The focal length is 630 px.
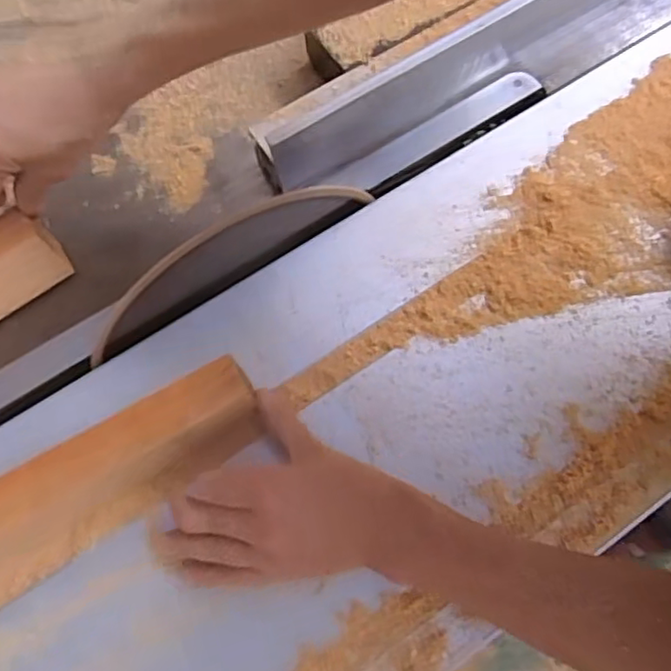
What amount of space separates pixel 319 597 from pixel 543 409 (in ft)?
0.702

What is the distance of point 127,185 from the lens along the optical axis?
0.570 m

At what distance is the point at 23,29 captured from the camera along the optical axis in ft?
2.084

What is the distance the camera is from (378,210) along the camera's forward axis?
547mm

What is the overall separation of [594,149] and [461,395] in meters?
0.261

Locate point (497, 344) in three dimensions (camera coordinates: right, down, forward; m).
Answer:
(0.130, 0.007, 0.503)

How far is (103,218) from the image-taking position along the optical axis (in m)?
0.561

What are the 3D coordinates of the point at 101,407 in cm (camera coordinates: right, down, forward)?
(-17.9, 5.4, 50.1)

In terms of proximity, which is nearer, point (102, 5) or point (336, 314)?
point (336, 314)

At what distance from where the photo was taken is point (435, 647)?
44.2cm

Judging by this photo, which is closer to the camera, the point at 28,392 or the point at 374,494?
the point at 374,494

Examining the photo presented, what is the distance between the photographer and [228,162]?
0.571 metres

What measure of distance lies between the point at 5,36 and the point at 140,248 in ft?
0.943

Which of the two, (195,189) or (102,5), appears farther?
(102,5)

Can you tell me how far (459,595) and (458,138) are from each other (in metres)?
0.378

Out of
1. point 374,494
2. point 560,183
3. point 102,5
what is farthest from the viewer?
point 102,5

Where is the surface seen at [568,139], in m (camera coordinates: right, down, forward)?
(0.212, -0.179, 0.557)

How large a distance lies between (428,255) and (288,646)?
31.0cm

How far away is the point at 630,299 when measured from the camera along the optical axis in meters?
0.509

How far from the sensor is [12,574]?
45.6 centimetres

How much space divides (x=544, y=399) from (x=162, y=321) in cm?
31.2

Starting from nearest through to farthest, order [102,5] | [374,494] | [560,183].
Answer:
[374,494] < [560,183] < [102,5]

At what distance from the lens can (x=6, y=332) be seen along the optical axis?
1.753ft
